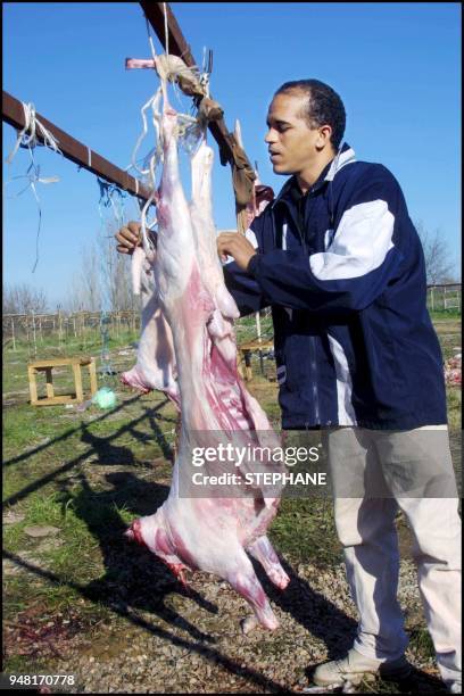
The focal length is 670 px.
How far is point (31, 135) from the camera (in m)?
2.303
